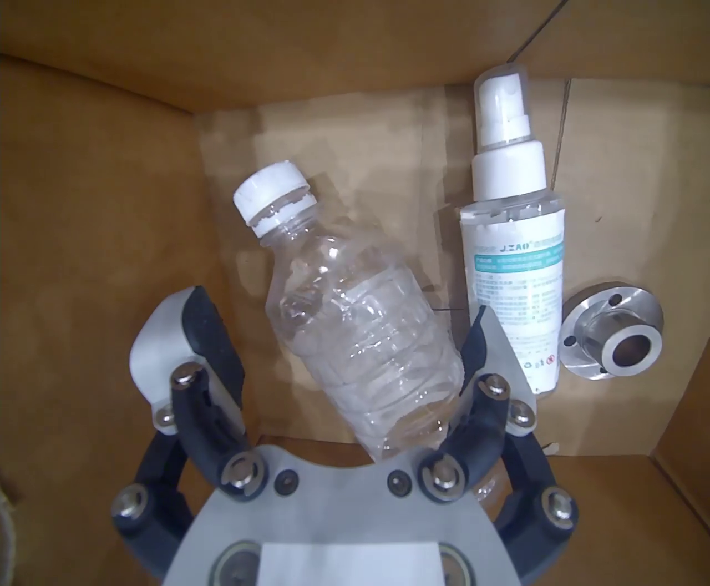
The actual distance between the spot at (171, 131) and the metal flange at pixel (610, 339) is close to 11 inches.
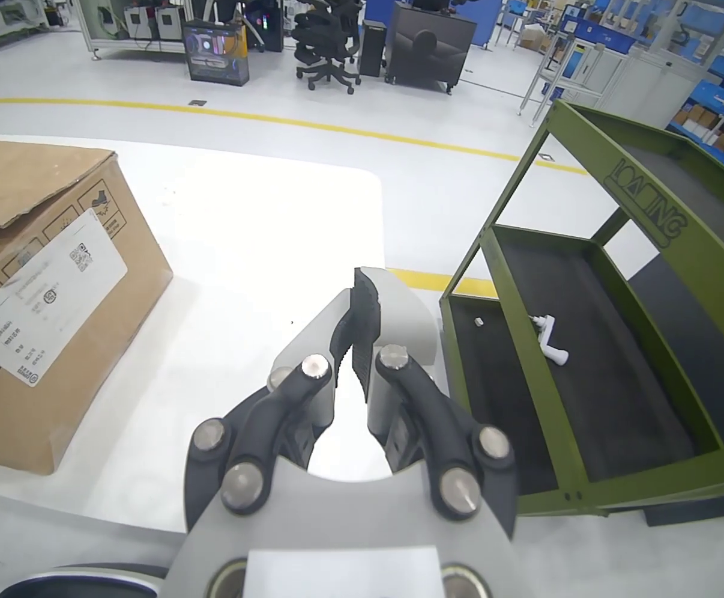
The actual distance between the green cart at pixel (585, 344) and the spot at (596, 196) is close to 87 inches.
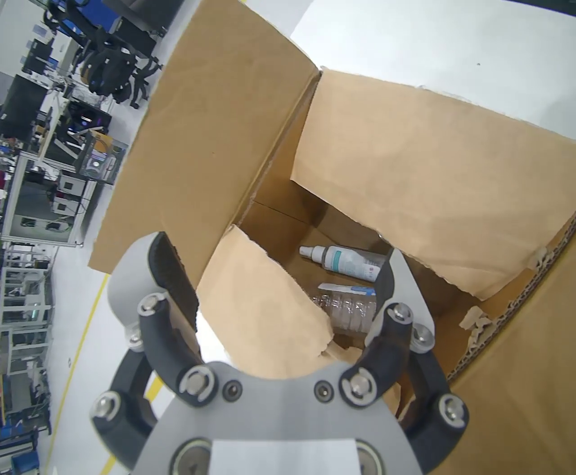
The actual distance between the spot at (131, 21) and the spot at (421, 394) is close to 157 inches.
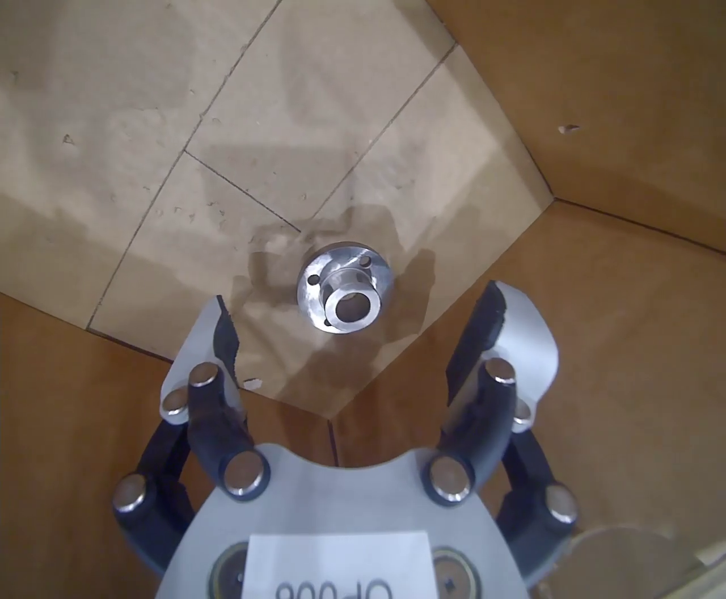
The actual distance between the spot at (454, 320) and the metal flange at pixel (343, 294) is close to 3 inches.
